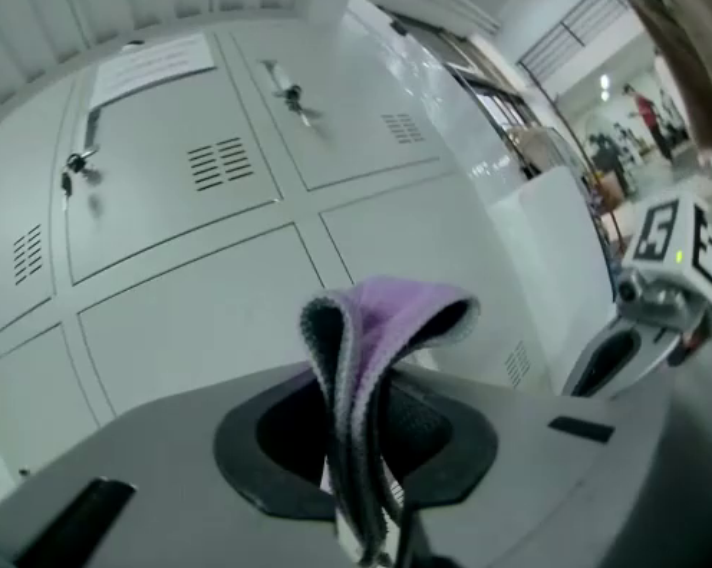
Input: need distance the spot at x=401, y=197 to the spot at x=266, y=82
Measure in centimeters. Leave out the unit.
Output: 27.2
Input: What distance is the spot at x=501, y=109 from the camera at? Measure in centimeters. Leave out the unit.
Output: 216.0
Input: Which of the spot at x=190, y=334 and the spot at x=266, y=82 is at the front, depth-wise?
Output: spot at x=190, y=334
Input: Depth to the spot at x=401, y=197, please. Measure in centimeters. Leave out the unit.
Output: 27.8
Input: Give me the range from the camera to the spot at x=164, y=175. Measure in centimeters. Leave out the unit.
Output: 16.9
Input: what is distance of the spot at x=422, y=95 to the camera
Measure in centimeters. Leave out the unit.
Output: 47.7
Input: From the camera, how far is the spot at x=155, y=136? Measure in centimeters. Leave out the unit.
Output: 16.4
Input: Now find how far the spot at x=155, y=136 is from the spot at x=190, y=334. Measure in centimeters. Leave out the unit.
Output: 24.2
